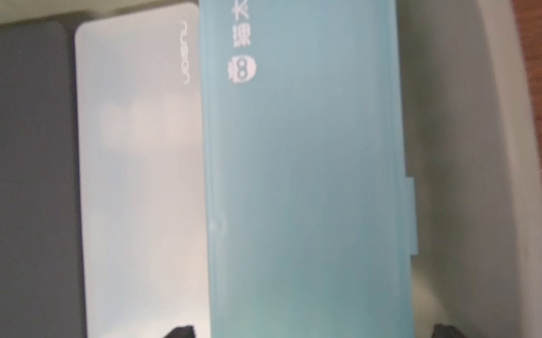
How far does the blue case seen at (302, 176) lie from the point of view of this shot?
[A] 18.4 inches
[B] 10.9 inches
[C] 6.5 inches
[D] 3.8 inches
[D]
Work out how far point (491, 127) is from the camera's viewpoint.
[A] 1.0 inches
[B] 1.8 inches
[C] 5.7 inches
[D] 3.2 inches
[D]
how far away is point (62, 64) from the camera in this shot
[A] 3.4 inches
[B] 6.0 inches
[B]
